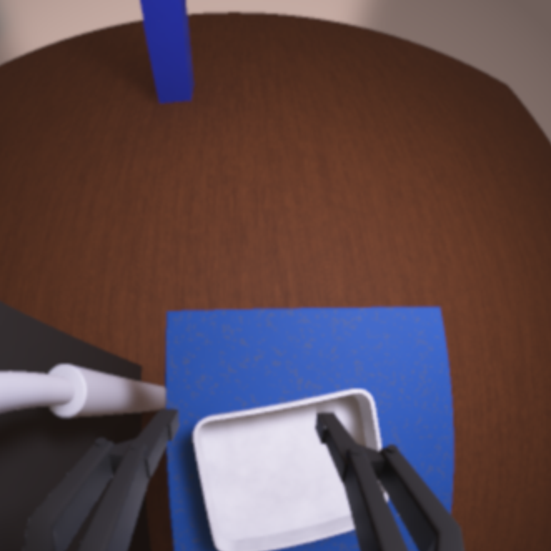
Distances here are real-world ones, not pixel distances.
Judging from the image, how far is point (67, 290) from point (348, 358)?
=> It's about 1.46 metres.
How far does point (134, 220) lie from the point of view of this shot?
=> Maybe 1.53 metres.
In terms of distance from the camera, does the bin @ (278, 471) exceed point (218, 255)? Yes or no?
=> No.
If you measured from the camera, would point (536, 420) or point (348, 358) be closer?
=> The closer one is point (348, 358).
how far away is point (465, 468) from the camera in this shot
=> Its depth is about 1.21 metres.
